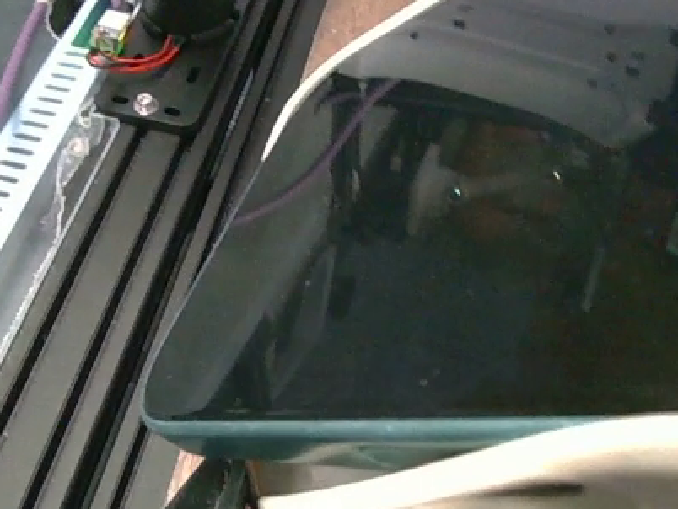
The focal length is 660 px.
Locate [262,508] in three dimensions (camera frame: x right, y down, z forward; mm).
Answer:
(-10, 31, 81)

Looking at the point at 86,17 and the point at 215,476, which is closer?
the point at 215,476

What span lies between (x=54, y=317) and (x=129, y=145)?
0.121 meters

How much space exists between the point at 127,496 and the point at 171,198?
172mm

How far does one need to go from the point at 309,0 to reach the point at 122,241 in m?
0.248

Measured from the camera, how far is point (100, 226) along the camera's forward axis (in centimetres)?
37.8

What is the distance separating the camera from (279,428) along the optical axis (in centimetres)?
7.5

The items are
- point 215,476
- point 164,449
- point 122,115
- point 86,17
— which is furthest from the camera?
point 86,17

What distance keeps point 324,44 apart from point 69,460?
1.060ft

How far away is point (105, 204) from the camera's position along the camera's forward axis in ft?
1.271

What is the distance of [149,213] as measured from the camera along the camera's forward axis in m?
0.386

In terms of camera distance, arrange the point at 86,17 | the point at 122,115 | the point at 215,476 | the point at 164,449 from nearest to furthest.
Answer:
the point at 215,476 < the point at 164,449 < the point at 122,115 < the point at 86,17

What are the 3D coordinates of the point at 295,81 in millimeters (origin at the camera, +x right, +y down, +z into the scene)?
(-30, -120, 456)

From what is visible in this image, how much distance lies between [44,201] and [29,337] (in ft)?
0.287

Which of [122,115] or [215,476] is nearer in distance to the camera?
[215,476]

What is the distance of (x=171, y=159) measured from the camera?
0.407 meters

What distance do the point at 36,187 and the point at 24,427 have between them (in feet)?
0.478

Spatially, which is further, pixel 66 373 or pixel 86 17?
pixel 86 17

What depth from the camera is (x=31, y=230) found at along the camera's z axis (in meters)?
0.369

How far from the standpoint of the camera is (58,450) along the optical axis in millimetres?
313

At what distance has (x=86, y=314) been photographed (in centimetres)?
34.9

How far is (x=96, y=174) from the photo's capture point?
394 mm

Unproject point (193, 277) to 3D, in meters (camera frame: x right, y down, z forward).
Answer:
(-0.084, 0.013, 0.376)
